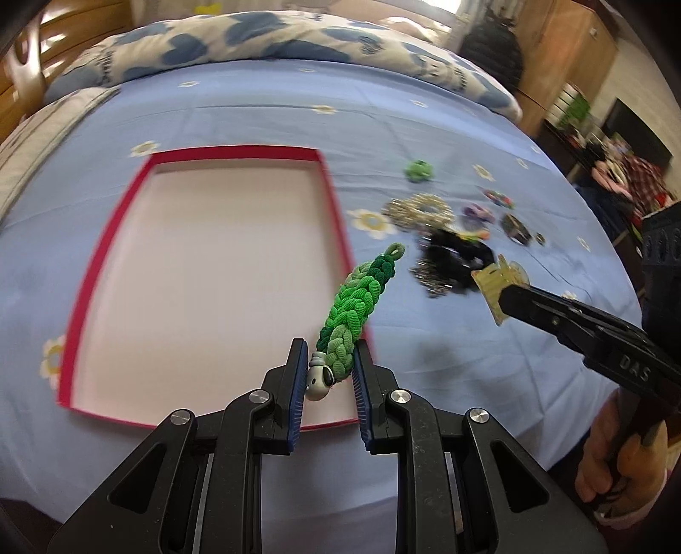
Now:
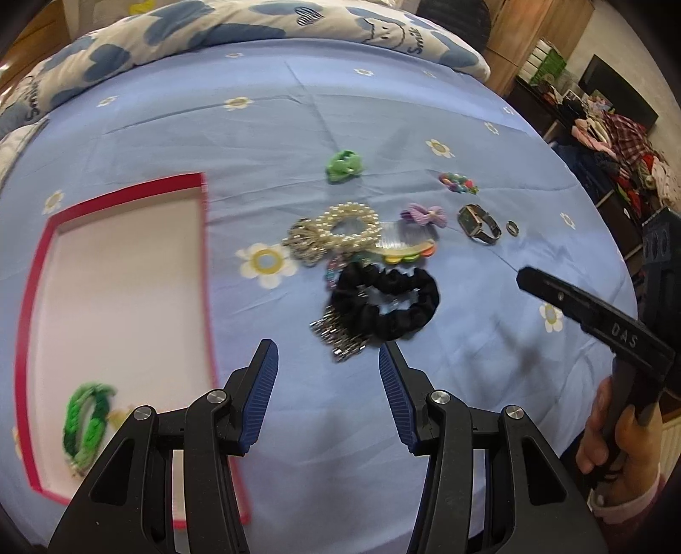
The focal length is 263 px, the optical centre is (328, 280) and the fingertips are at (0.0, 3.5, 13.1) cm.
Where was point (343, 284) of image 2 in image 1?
[434, 242]
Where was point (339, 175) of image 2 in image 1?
[417, 176]
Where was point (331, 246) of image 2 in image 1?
[420, 219]
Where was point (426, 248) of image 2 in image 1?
[484, 234]
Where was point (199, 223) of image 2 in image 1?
[318, 185]
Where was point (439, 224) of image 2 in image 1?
[490, 221]
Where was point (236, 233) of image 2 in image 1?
[344, 199]
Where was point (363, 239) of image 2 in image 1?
[442, 217]
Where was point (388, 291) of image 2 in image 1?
[463, 254]
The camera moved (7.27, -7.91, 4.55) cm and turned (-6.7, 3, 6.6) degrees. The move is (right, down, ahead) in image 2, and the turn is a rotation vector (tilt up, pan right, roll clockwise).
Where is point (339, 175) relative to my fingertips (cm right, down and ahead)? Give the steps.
In image 1: (417, 176)
Lens distortion: too large to triangulate
Depth by eye ≈ 26.9 cm
Right of the camera ≈ 1.1 cm
Down from the camera ≈ -11.4 cm
From the fingertips = (right, down, depth) − fingertips = (1.1, -11.4, 26.9) − (0.0, 3.5, 13.1) = (1.1, -14.9, 13.8) cm
If I closed now, would that point be between the fingertips? no
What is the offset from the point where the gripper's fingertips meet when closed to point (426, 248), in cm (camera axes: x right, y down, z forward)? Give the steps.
In image 1: (484, 234)
Lens distortion: too large to triangulate
Depth by eye ≈ 22.8 cm
Right of the camera ≈ 8.9 cm
Down from the camera ≈ -2.9 cm
From the fingertips = (right, down, depth) − fingertips = (8.9, -2.9, 22.8) − (0.0, 3.5, 13.1) = (8.9, -6.4, 9.7) cm
If I closed now, would that point be between the fingertips? no
